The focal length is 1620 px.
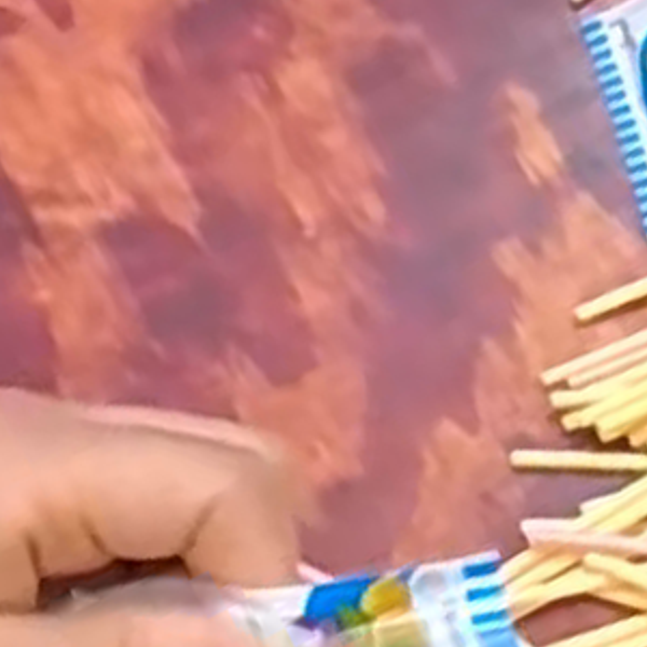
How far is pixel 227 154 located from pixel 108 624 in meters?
0.184

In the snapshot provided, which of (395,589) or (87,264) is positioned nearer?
(395,589)

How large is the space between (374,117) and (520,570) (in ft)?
0.424

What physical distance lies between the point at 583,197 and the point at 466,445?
2.87 inches

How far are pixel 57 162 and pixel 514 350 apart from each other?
0.131m

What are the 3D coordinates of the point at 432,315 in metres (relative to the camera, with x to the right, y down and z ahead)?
(0.027, -0.002, 0.409)

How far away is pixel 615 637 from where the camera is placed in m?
0.374

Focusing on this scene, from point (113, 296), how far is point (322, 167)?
0.207 ft

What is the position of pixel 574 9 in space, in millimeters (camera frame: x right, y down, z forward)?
(67, -85, 432)

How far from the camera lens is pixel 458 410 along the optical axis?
397 mm

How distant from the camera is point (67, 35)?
44.8 centimetres

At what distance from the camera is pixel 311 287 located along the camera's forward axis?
16.39 inches

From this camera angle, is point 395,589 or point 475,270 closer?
point 395,589

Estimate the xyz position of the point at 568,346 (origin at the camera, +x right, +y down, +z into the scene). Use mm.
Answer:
(61, 6, 401)

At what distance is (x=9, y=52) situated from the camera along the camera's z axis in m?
0.447

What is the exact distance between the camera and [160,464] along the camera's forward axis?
271 millimetres

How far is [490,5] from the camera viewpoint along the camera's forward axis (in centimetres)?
43.7

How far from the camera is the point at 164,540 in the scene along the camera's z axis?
276mm

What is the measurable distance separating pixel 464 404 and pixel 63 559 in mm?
146

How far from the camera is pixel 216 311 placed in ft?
1.364

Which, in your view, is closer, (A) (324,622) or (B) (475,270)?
(A) (324,622)
